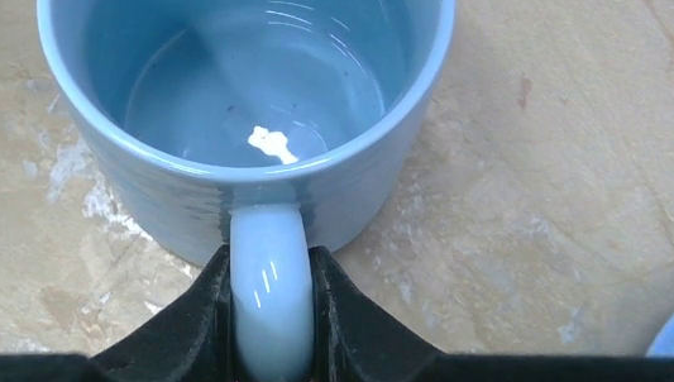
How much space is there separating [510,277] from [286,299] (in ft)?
0.370

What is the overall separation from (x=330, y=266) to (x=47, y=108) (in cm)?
13.6

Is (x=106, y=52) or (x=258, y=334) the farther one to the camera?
(x=106, y=52)

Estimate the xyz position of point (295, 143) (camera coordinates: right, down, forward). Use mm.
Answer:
(-14, -16, 181)

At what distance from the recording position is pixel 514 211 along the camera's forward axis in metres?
0.202

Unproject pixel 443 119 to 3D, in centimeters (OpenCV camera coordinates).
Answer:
(3.9, -2.6, 20.9)

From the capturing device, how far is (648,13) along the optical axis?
0.759 feet

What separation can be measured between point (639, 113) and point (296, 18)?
0.443 ft

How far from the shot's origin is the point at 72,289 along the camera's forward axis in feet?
0.584

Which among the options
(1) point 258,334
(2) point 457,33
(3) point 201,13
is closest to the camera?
(1) point 258,334

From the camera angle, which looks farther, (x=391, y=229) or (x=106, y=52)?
(x=391, y=229)

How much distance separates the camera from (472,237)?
19.8 centimetres

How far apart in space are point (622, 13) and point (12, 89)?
0.239 metres

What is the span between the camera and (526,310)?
0.632 feet

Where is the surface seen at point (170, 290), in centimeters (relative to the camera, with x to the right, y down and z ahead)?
(-5.7, 3.4, 18.1)

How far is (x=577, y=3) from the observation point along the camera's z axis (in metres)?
0.229

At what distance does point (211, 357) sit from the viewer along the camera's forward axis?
89 millimetres

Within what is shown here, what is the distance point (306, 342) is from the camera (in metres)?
0.108

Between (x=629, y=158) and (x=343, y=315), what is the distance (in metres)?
0.161

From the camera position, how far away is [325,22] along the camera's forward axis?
0.176m

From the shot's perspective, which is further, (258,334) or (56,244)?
(56,244)

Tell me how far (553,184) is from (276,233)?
13.1 centimetres

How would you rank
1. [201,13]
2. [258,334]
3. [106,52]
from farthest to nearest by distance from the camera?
[201,13], [106,52], [258,334]
